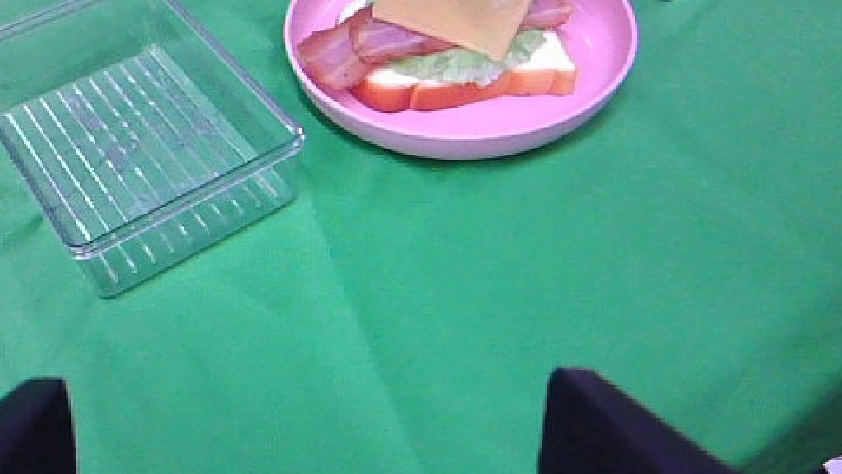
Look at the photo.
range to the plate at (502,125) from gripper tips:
15.9 inches.
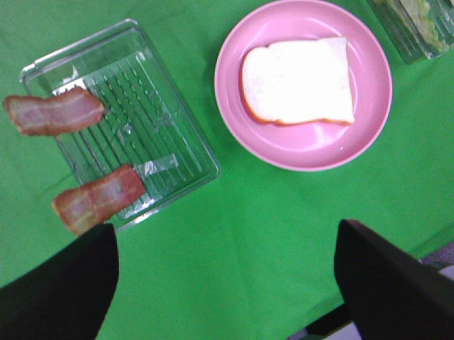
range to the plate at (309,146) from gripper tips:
12.8 inches.
